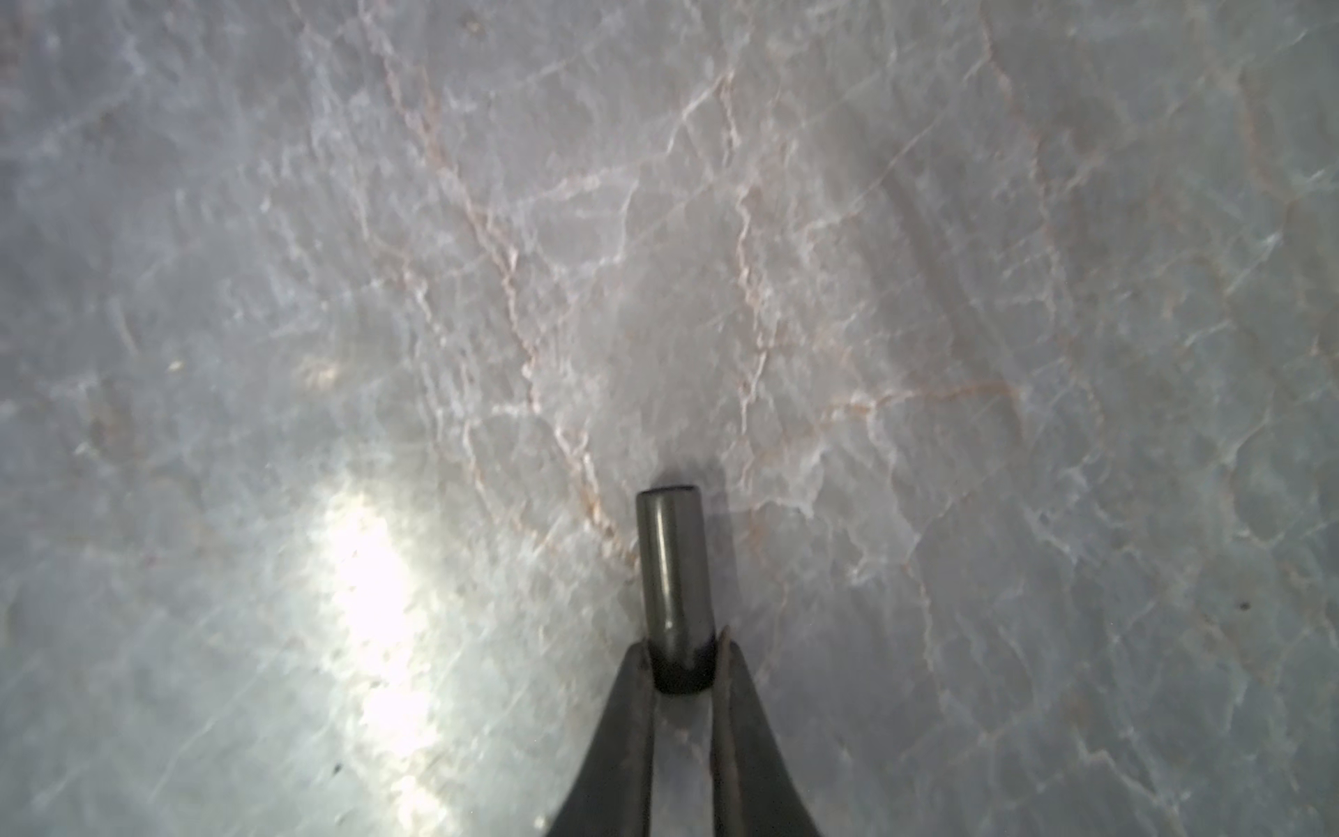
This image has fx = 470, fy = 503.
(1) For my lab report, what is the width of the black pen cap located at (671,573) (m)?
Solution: 0.013 meters.
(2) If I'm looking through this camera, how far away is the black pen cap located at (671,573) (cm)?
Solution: 9.0 centimeters.
